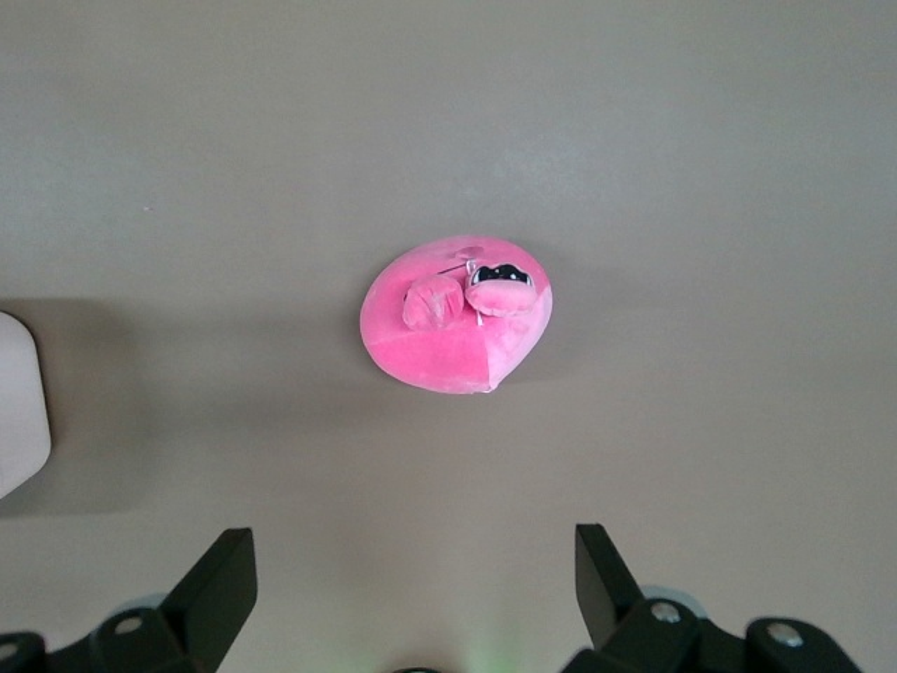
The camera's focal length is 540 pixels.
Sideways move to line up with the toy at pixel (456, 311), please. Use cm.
Right by 1.7 cm
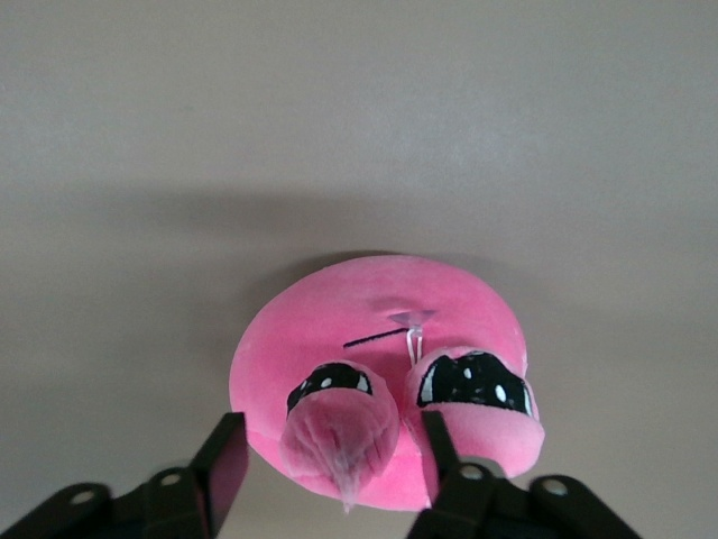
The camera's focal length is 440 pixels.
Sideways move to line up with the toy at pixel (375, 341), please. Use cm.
Right by 1.9 cm
